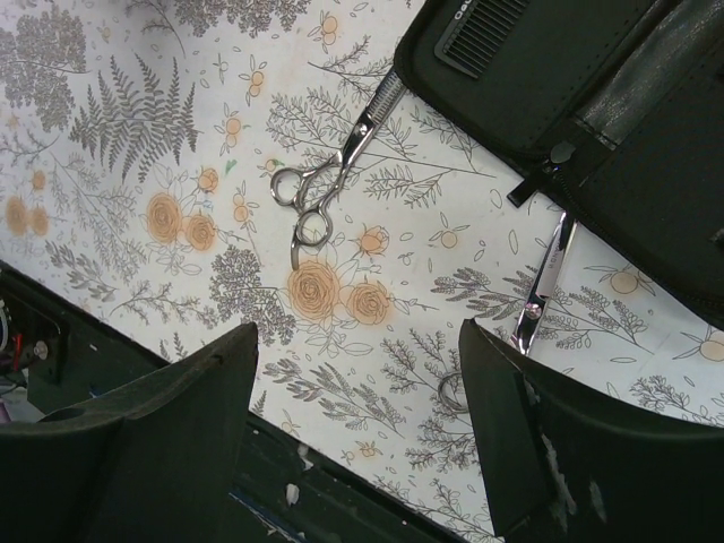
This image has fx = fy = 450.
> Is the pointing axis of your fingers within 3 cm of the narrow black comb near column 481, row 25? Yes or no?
no
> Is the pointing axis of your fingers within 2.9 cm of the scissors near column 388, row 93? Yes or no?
yes
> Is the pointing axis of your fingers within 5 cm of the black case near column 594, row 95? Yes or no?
no
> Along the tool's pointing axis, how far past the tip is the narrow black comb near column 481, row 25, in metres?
roughly 0.155 m
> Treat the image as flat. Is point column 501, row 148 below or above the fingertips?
above
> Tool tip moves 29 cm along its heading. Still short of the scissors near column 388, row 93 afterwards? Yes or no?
no
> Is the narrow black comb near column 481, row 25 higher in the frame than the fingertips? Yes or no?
yes
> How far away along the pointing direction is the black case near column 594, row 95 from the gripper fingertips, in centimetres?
roughly 11.3 cm
